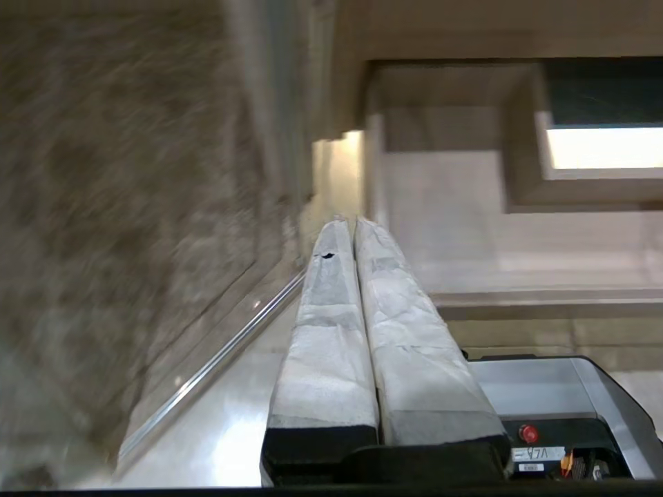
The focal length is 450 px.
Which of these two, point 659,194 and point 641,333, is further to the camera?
point 641,333

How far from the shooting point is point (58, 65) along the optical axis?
42.72 inches

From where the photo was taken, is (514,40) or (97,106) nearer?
(514,40)

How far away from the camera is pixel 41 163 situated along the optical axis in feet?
3.360

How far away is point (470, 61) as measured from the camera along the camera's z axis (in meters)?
0.712

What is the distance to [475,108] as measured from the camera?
2.771ft

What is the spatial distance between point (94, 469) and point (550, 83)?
3.813 feet

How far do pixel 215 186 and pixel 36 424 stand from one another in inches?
24.40

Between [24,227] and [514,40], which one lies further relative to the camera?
[24,227]

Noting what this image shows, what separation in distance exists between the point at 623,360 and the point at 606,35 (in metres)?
0.702

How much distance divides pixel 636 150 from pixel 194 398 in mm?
1009

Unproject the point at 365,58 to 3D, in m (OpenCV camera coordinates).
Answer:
(0.050, -0.283, 0.673)

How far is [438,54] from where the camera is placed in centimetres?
67.0

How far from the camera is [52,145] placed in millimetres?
1036

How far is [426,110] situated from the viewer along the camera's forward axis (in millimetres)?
839

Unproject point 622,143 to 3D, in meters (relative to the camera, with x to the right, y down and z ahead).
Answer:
(0.560, -0.201, 0.887)

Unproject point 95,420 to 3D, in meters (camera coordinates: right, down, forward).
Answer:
(-0.483, 0.352, 0.886)

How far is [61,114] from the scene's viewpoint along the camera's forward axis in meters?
1.057

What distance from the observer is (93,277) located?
0.962m

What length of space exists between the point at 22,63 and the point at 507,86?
3.695ft

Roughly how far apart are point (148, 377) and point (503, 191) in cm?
79.0
